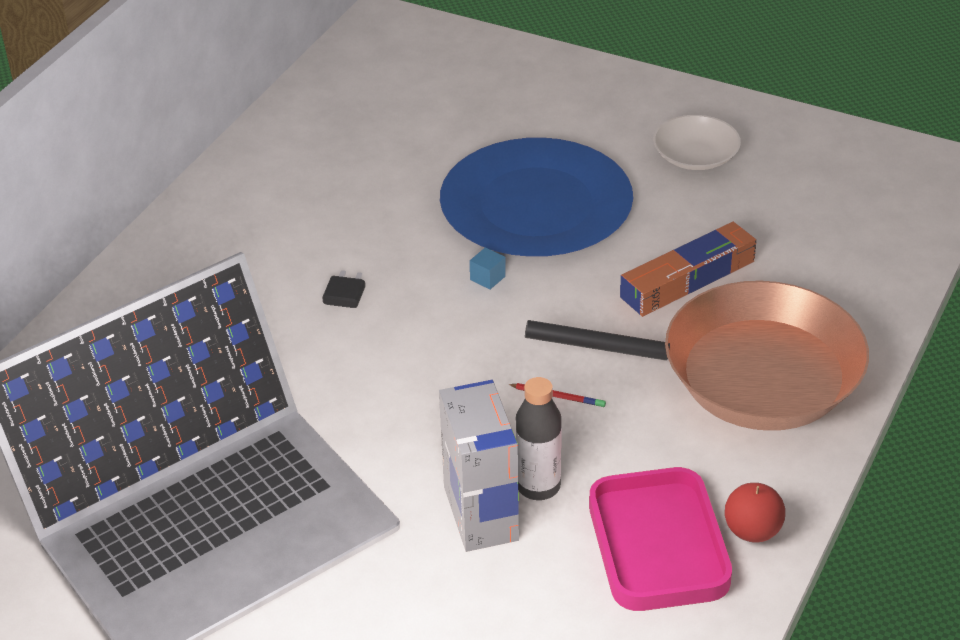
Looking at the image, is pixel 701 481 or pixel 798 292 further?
pixel 798 292

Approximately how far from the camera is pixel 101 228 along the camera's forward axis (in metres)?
2.363

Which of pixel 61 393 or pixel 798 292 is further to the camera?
pixel 798 292

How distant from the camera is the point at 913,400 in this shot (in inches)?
126.38

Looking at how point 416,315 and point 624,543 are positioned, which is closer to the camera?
point 624,543

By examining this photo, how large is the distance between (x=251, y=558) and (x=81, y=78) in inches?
26.04

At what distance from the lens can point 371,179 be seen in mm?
2482

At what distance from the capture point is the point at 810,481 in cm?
204.5

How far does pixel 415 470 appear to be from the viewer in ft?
6.797

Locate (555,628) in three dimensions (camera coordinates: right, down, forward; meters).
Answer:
(0.079, 0.323, 1.897)

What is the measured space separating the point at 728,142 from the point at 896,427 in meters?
0.875

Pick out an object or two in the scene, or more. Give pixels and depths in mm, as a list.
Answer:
- box (687, 268): 2266 mm

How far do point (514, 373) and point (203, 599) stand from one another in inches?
19.16

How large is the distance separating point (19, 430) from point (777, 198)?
1.053 meters

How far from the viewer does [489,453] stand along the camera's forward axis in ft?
6.185

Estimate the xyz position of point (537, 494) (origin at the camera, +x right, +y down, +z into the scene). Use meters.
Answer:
(0.064, 0.195, 2.026)

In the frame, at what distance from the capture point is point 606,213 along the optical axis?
2397 millimetres

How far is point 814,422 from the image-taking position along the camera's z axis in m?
2.114
